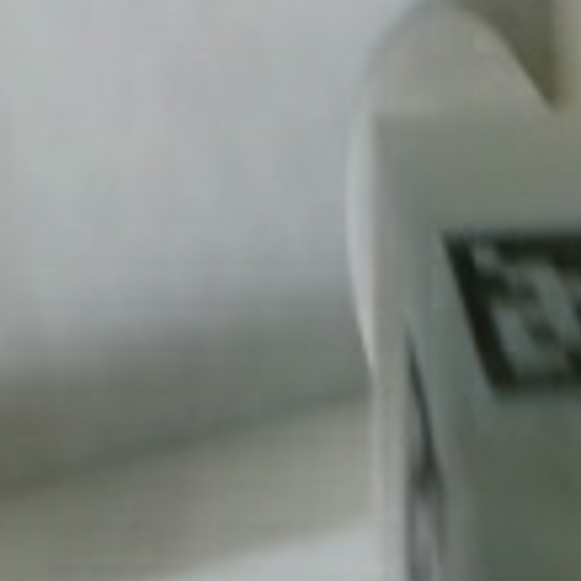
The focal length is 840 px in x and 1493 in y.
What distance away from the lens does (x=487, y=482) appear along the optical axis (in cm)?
6.4

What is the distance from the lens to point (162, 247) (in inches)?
5.66

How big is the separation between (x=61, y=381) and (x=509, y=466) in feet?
0.327

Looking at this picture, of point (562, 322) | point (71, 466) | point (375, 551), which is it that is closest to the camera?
point (562, 322)

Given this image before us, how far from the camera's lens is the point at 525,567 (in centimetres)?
5.8

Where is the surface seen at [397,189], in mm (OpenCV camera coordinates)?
(12, -7, 97)

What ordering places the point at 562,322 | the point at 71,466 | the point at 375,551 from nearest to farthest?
the point at 562,322 < the point at 375,551 < the point at 71,466

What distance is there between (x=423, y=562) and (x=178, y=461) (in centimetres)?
7.3

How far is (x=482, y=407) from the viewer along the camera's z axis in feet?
0.229

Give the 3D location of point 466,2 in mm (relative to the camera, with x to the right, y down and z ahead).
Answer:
(29, -26, 136)

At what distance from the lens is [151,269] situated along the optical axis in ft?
0.473

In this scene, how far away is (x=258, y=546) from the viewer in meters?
0.129

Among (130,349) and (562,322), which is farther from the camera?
(130,349)

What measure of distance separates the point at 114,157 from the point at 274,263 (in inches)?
1.07

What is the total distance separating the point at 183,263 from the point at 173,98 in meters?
0.016

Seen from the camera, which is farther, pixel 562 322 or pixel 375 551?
pixel 375 551

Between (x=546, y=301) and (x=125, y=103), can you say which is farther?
(x=125, y=103)

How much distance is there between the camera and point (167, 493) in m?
0.143

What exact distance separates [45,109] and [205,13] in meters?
0.026

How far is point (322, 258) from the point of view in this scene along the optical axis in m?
0.144

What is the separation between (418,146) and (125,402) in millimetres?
67

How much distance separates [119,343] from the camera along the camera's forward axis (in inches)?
5.78

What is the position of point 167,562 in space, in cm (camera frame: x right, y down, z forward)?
(-1.9, 2.4, 13.2)
